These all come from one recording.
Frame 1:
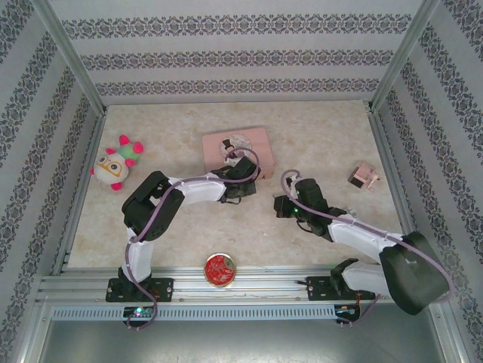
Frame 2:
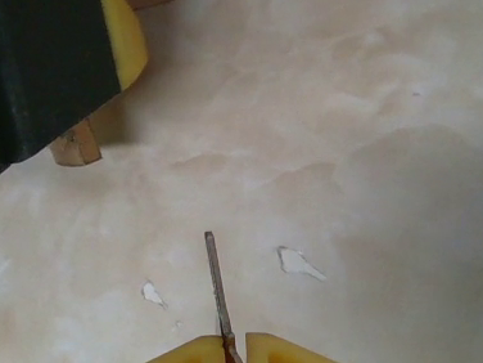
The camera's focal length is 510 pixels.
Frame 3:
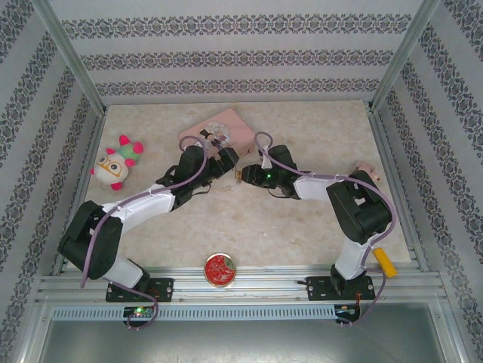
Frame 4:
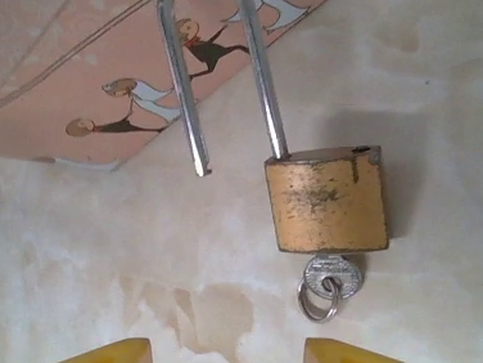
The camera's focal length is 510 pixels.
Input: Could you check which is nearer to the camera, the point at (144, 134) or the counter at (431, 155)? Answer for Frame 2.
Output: counter at (431, 155)
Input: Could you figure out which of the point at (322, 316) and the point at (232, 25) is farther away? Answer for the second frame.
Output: point at (232, 25)
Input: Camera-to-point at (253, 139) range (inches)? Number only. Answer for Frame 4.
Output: 6.8
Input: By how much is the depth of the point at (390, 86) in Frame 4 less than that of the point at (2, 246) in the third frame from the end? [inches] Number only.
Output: 2.7
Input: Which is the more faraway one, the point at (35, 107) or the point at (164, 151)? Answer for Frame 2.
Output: point at (164, 151)
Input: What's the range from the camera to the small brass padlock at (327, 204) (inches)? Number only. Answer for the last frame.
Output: 5.0
